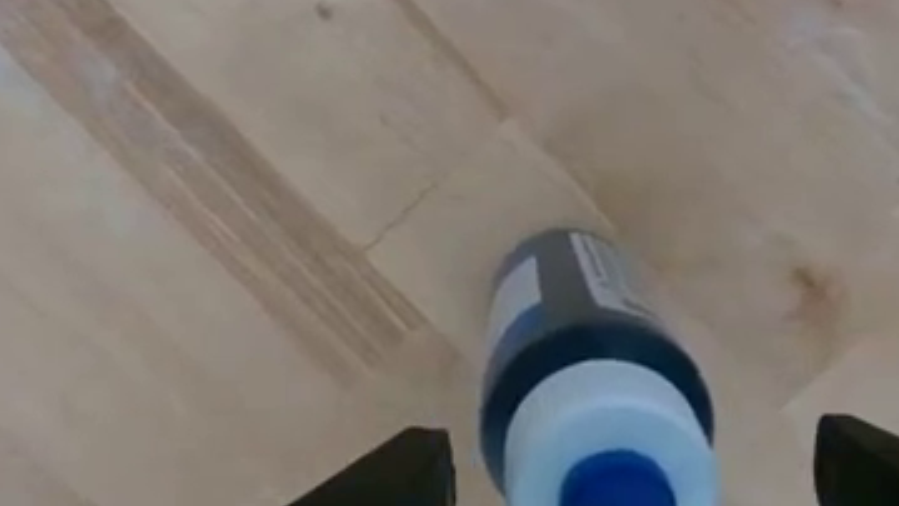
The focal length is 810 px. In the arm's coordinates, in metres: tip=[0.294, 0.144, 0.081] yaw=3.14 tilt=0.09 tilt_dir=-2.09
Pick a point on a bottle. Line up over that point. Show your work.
Bottle: at (597, 399)
Where the gripper would land: (637, 447)
Error right in the picture ≈ -0.006 m
Error up in the picture ≈ 0.012 m
Picture right, in the arm's axes = (cos(yaw), sin(yaw)) = (cos(3.14), sin(3.14)) = (-1.000, 0.002)
Picture up, in the arm's axes = (-sin(yaw), cos(yaw)) = (-0.002, -1.000)
Move = error right × picture right + error up × picture up = -0.006 × (-1.000, 0.002) + 0.012 × (-0.002, -1.000) = (0.006, -0.012) m
Target = tip + move = (0.294, 0.144) + (0.006, -0.012) = (0.300, 0.132) m
Distance to move = √(0.006² + (-0.012)²) = 0.013 m
Lined up before moving (within 0.02 m)? 0.013 < 0.02, so yes
